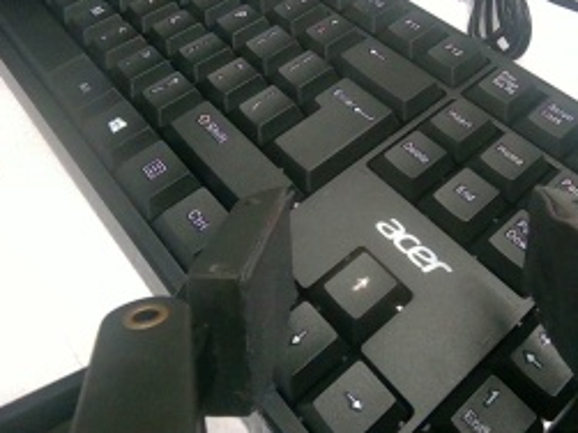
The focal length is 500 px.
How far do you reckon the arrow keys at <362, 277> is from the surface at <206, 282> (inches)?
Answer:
roughly 2.3 inches
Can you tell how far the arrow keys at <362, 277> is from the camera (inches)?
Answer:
roughly 4.8 inches
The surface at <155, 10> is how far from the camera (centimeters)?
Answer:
roughly 19.4 centimeters
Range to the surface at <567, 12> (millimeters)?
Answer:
roughly 195 millimeters
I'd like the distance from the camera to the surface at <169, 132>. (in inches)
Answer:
roughly 6.3 inches
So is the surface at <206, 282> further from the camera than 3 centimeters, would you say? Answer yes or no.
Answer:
yes
